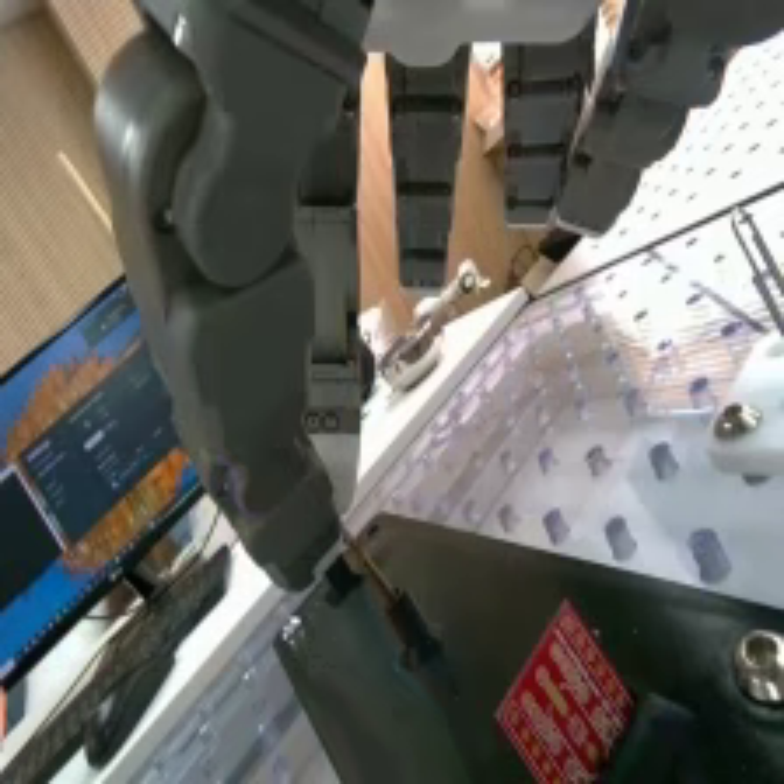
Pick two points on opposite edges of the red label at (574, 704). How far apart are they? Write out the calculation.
Real span: about 2.0 cm
Opposite edges: (519, 672), (621, 733)
Span in the image = sqrt((621 - 519)^2 + (733 - 672)^2) = 119 px
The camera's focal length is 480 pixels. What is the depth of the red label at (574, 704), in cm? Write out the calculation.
Depth = focal length * real span / span in the image = 480 * 2.0 / 119 = 8.1 cm
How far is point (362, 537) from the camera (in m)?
0.235
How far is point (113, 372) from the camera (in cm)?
83.2
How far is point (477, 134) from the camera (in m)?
3.236
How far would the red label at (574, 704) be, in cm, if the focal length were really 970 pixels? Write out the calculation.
Depth = focal length * real span / span in the image = 970 * 2.0 / 119 = 16.3 cm
